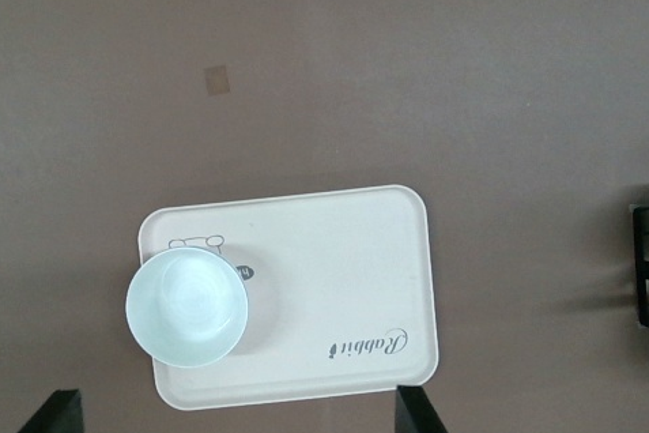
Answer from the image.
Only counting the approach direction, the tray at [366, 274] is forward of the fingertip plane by 16 inches.
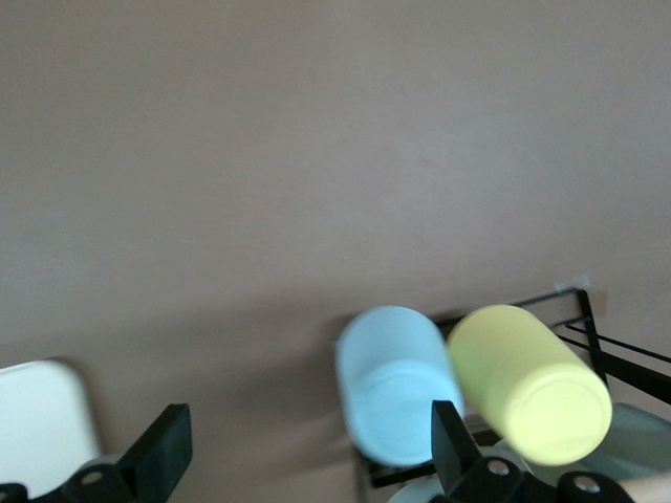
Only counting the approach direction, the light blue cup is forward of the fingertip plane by 2 inches.
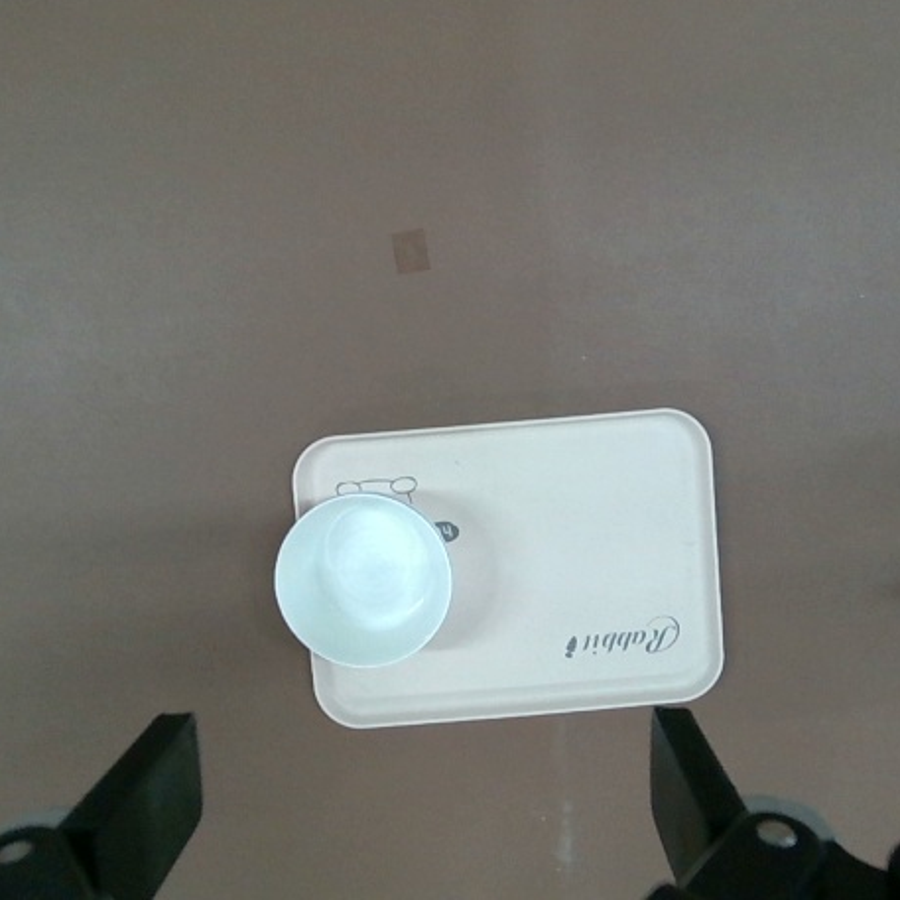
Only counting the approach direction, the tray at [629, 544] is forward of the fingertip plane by 16 inches.
